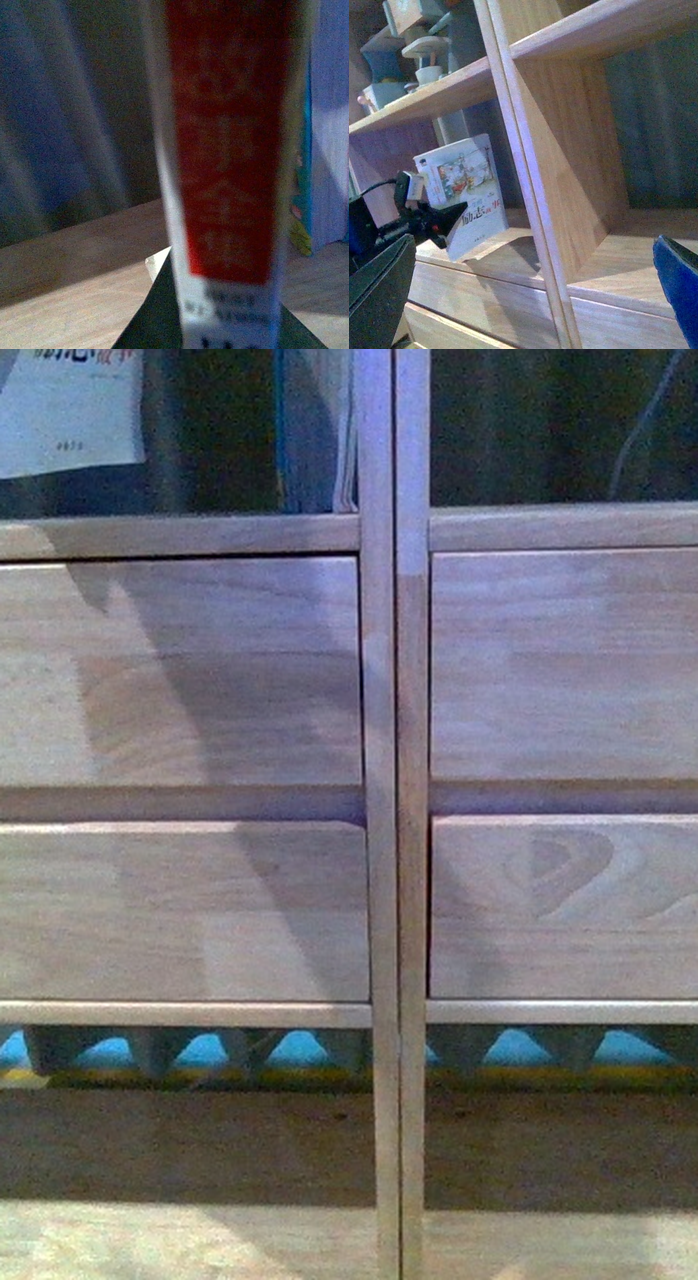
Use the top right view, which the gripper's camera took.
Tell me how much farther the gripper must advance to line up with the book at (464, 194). 342 millimetres
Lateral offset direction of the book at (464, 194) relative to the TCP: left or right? left
